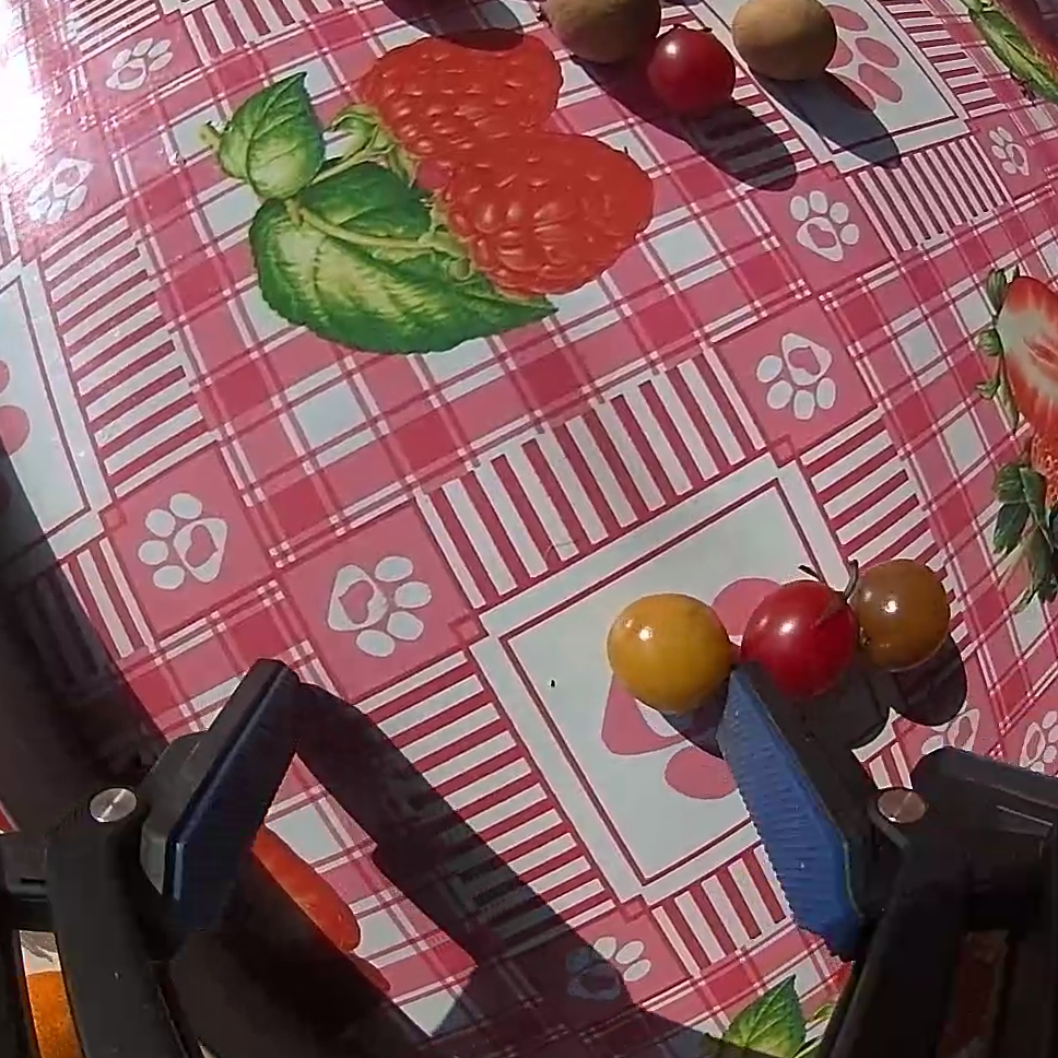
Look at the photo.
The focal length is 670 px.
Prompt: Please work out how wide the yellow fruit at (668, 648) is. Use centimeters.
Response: About 2.0 centimeters across.

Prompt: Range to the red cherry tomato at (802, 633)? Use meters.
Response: It's roughly 0.109 meters from the lens.

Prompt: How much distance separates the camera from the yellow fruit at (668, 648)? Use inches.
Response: 4.3 inches, roughly.

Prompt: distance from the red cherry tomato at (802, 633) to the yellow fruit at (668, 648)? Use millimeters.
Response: Estimated: 25 millimeters.

